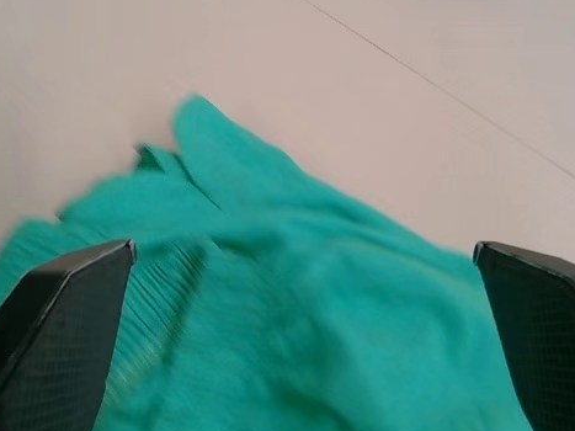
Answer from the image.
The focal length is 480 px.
Q: Which has the larger depth value, the surface at column 289, row 180 or the surface at column 426, row 328?
A: surface at column 289, row 180
Q: Which has the lower depth value, the surface at column 213, row 347 or the surface at column 115, row 253?
A: surface at column 115, row 253
Q: Could you estimate how far the surface at column 395, row 318 is from the camera, in centimeters?
A: 18.2
Q: Does the gap between the lens and the surface at column 374, row 250 exceed 43 centimetres?
A: no
Q: Could you estimate how far the surface at column 67, row 202 is from the camera, in centimeters?
A: 19.8
